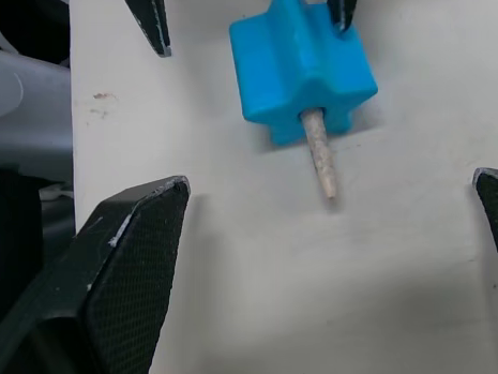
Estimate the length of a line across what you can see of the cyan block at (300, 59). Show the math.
Physical size ~ 3.3 cm
Edge pixels: (237, 72), (362, 47)
Size in pixels = sqrt((362 - 237)**2 + (72 - 47)**2) = 127 px
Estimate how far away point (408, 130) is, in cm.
11.6
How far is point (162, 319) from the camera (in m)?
0.085
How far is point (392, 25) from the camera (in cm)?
13.0
